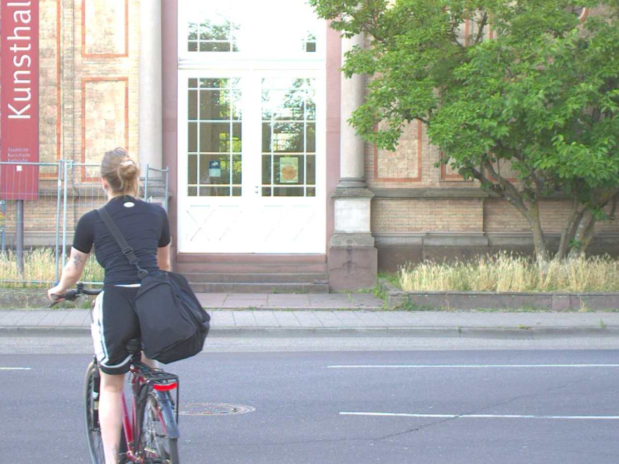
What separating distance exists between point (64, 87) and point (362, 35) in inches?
241

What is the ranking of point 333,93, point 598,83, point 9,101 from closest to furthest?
point 598,83 → point 9,101 → point 333,93

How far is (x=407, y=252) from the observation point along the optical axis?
96.4ft

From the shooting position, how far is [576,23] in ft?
82.8

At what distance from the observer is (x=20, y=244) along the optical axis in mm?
29374

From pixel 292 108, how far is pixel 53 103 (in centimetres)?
424

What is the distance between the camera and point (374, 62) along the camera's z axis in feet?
86.3

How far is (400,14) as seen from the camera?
25631 mm

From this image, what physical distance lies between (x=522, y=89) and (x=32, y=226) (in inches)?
312

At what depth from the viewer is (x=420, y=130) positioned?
1167 inches

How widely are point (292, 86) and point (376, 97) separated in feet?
5.34

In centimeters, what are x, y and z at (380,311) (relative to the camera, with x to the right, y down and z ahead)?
(106, 118, 2492)

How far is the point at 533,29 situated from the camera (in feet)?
81.2

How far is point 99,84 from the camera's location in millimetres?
29568

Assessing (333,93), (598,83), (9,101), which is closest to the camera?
(598,83)

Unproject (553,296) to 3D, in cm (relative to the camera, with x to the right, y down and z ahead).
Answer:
(368, 97, 2534)

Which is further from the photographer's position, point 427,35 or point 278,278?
point 278,278

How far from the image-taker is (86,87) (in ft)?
97.0

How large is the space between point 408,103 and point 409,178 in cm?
132

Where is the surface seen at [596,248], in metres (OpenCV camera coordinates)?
(4.57, 0.25, 26.69)

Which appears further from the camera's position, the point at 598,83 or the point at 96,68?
the point at 96,68

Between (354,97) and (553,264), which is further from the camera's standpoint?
(354,97)

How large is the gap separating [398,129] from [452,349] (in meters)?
10.5
